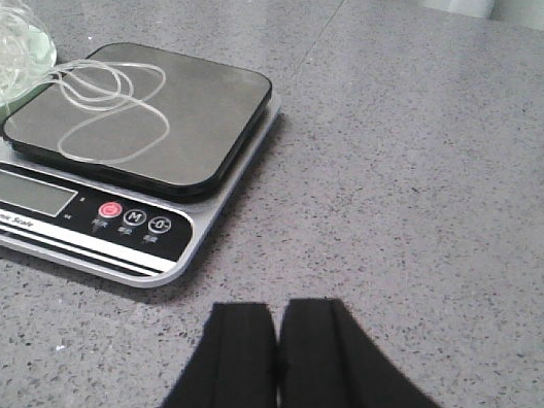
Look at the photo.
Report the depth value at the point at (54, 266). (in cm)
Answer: About 27.4 cm.
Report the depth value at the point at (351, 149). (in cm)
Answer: About 38.1 cm.
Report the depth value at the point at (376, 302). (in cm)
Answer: About 27.6 cm.
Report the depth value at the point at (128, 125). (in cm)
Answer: About 31.4 cm.
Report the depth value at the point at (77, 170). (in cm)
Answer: About 29.1 cm.
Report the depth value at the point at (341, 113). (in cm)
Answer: About 41.9 cm.
